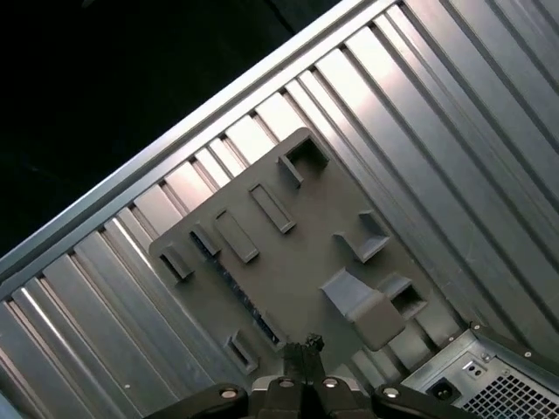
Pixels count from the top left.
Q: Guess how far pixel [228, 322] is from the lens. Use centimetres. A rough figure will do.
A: Around 35 centimetres.
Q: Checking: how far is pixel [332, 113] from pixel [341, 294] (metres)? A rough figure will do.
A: Around 0.19 metres.
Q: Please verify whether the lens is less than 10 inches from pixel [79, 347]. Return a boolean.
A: False
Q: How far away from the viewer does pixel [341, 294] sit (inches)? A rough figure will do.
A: Around 11 inches.
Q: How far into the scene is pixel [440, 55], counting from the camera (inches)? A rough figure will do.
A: Around 14 inches.
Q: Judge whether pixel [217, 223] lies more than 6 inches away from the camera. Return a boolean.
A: True
